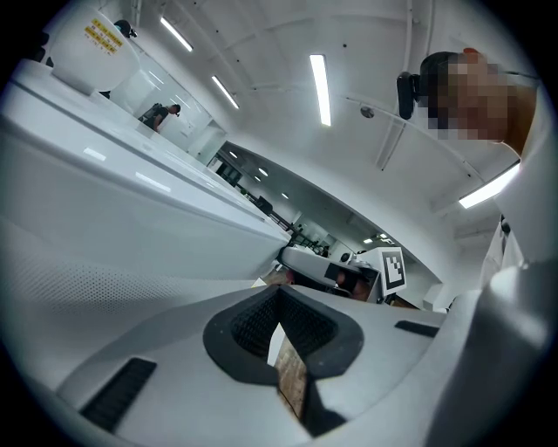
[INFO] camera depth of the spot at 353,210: 282.7 centimetres.
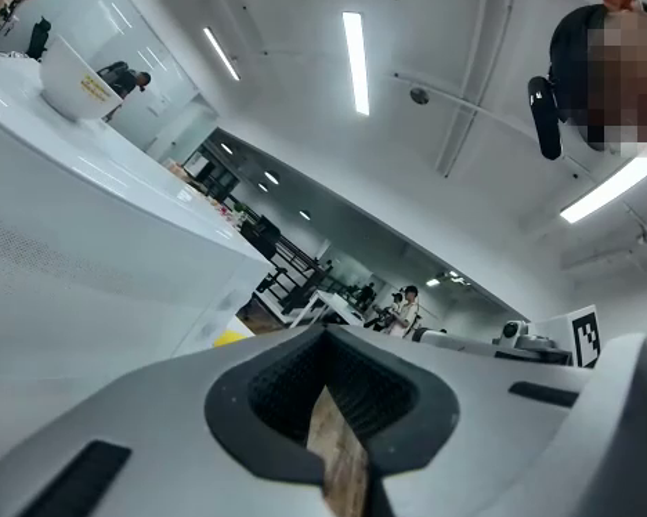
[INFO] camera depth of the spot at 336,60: 239.5 centimetres.
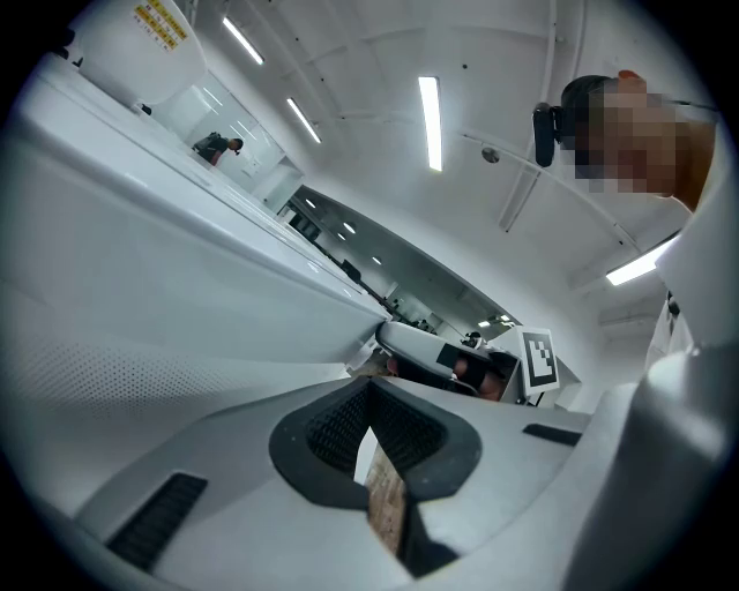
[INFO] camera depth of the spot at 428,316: 456.2 centimetres.
